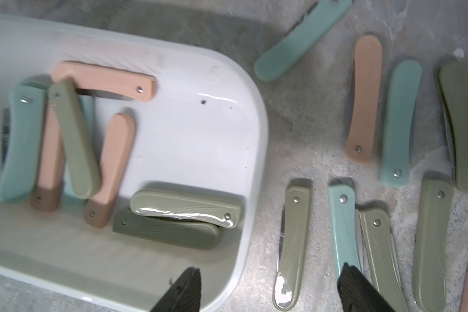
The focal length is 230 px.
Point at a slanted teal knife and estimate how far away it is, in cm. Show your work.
Position in the image: (303, 34)
Opposite edges: (294, 26), (313, 45)
Apparent size = sqrt((313 - 294)^2 + (45 - 26)^2) = 27 px
Physical size ≈ 2.3 cm
Distance from the camera = focal length * physical size / apparent size = 230 * 2.3 / 27 = 19.6 cm
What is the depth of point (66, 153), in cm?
20.6
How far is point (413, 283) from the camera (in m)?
0.194
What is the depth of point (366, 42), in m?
0.193
